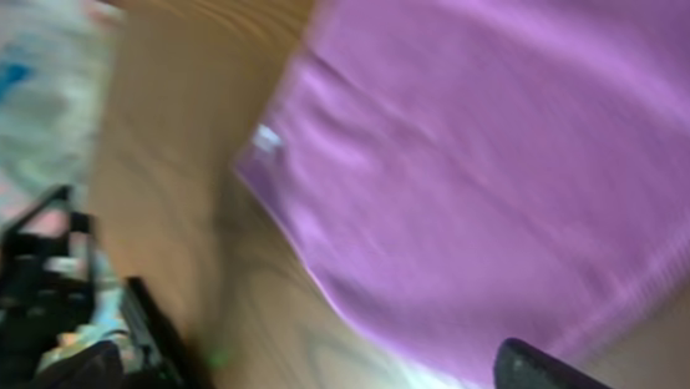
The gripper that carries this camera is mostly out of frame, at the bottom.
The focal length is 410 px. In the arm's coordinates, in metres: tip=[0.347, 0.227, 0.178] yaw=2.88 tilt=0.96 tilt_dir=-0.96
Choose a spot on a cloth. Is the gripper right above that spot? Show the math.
Cloth: pixel (472, 166)
Where the gripper would land: (551, 317)
Gap right in the picture ≈ -0.037 m
Gap up in the picture ≈ 0.088 m
Picture right, in the arm's axes = (cos(yaw), sin(yaw)) = (cos(2.88), sin(2.88)) = (-0.966, 0.259)
Picture up, in the arm's axes = (-sin(yaw), cos(yaw)) = (-0.259, -0.966)
Move = gap right · picture right + gap up · picture up = -0.037 · (-0.966, 0.259) + 0.088 · (-0.259, -0.966) = (0.013, -0.095) m
Goal = tip + move = (0.347, 0.227) + (0.013, -0.095) = (0.360, 0.132) m
Distance to move = √(0.013² + (-0.095)²) = 0.096 m
Lined up (within 0.02 m)? 0.096 ≥ 0.02, so no
